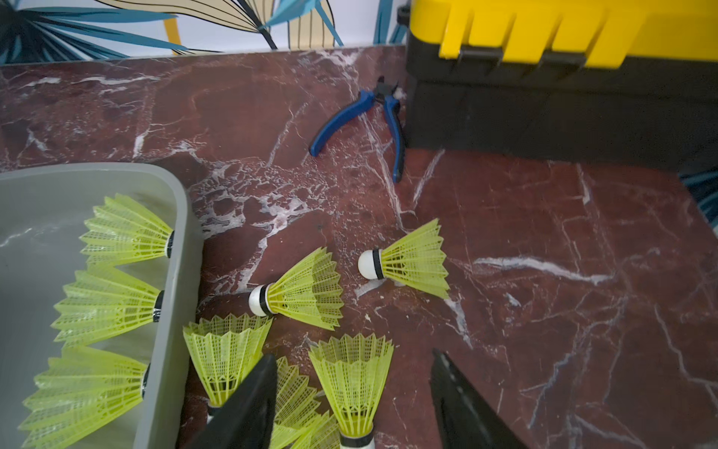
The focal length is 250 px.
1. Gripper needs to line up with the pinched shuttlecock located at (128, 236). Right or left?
left
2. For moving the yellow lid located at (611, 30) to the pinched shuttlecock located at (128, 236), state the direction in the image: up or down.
down
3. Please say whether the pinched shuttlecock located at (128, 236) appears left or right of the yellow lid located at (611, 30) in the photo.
left
